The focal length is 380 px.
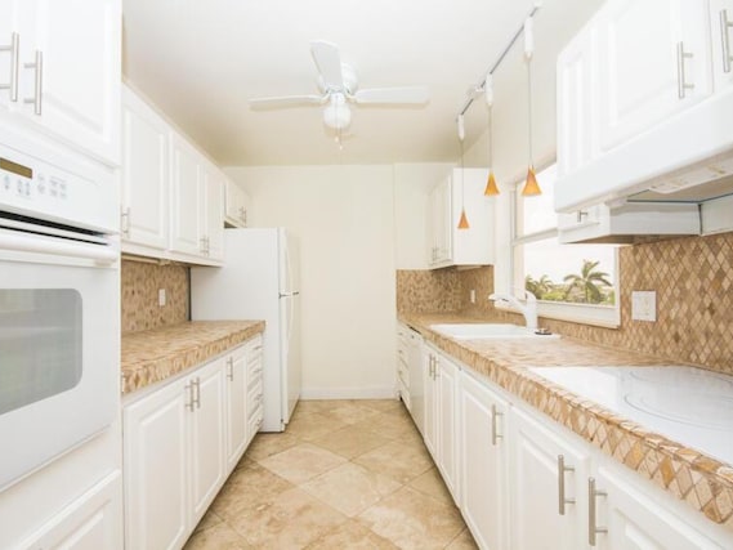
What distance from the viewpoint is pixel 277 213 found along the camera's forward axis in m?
3.93

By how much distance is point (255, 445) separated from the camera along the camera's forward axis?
2738 millimetres

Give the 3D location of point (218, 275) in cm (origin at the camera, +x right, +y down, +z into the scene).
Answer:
(-117, 0, 296)

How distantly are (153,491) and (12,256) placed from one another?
3.40 feet

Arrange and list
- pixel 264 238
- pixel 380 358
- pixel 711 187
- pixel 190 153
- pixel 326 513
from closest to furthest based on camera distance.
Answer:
pixel 711 187 → pixel 326 513 → pixel 190 153 → pixel 264 238 → pixel 380 358

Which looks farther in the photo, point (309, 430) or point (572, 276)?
point (309, 430)

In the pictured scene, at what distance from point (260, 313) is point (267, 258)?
0.44 meters

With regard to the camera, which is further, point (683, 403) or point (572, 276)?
point (572, 276)

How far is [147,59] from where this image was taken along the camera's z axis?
2.04 m

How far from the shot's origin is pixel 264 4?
1.68 meters

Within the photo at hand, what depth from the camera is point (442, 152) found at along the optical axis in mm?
3666

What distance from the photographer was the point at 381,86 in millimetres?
2384

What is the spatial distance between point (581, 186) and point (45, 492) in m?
1.46

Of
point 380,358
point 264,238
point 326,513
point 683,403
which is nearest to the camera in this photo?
point 683,403

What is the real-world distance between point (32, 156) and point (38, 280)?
24 centimetres

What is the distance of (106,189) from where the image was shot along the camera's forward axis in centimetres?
94

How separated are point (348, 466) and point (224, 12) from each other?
257cm

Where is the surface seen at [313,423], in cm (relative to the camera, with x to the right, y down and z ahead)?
(-45, 125, 319)

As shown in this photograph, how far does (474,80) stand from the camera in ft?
7.78

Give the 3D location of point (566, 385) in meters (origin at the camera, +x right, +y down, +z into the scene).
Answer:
(0.52, 0.29, 1.01)

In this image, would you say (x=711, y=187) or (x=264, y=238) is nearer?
(x=711, y=187)

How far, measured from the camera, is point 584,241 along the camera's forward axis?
4.84 feet

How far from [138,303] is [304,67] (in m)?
1.72
